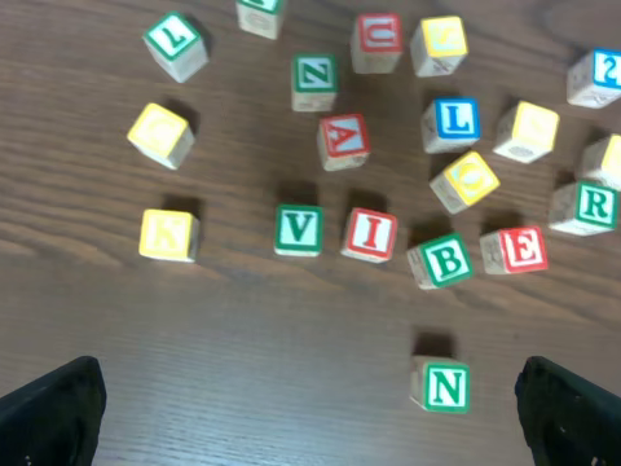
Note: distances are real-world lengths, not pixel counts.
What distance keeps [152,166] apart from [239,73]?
3.85 inches

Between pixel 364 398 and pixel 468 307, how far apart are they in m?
0.100

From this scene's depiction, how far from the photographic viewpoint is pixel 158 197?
30.4cm

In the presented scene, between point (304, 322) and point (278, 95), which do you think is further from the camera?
point (278, 95)

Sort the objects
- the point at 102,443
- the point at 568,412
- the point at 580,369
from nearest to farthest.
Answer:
the point at 568,412 → the point at 102,443 → the point at 580,369

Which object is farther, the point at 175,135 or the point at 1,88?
the point at 1,88

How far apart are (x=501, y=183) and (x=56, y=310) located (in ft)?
1.107

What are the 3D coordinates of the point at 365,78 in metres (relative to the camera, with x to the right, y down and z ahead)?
(0.043, -0.121, 0.329)

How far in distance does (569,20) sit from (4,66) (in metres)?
0.452

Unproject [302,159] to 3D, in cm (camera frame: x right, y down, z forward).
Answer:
(-0.6, -5.5, 31.5)

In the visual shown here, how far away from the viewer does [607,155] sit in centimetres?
30.1

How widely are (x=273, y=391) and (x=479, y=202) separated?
20.5 centimetres

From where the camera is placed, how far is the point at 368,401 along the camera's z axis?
0.293 meters

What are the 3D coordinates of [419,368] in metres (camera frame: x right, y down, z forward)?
(0.072, 0.089, 0.276)

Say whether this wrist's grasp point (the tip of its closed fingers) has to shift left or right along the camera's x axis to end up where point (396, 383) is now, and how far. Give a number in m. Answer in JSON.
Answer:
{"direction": "right", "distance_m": 0.062}

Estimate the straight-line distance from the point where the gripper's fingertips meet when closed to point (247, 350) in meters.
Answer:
0.207

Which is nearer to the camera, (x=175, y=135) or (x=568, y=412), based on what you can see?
(x=568, y=412)

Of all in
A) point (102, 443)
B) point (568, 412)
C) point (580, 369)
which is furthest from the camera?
point (580, 369)

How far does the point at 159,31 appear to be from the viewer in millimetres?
291

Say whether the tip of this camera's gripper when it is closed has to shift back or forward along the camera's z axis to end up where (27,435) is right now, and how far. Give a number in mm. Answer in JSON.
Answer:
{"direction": "back", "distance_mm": 25}

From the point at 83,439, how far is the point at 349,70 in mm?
307

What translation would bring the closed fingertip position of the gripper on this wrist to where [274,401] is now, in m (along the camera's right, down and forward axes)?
(-0.023, 0.082, 0.193)

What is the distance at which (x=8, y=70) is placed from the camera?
310 mm

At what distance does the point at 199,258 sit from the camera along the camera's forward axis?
0.299 metres

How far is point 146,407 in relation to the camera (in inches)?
11.09

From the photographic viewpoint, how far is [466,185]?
290mm

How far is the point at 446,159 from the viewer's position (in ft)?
1.061
